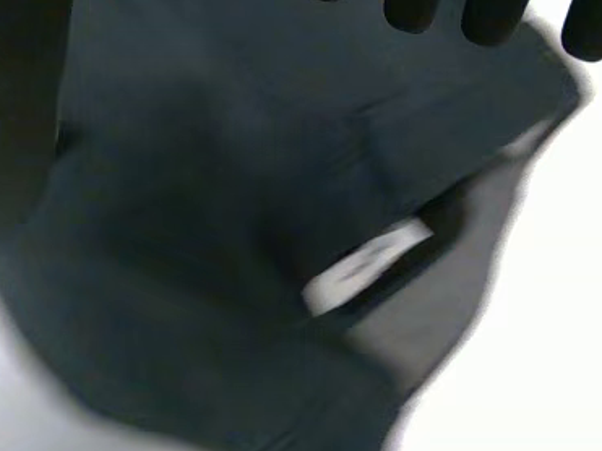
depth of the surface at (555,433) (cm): 34.9
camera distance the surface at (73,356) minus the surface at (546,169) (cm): -21.5
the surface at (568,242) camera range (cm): 43.3
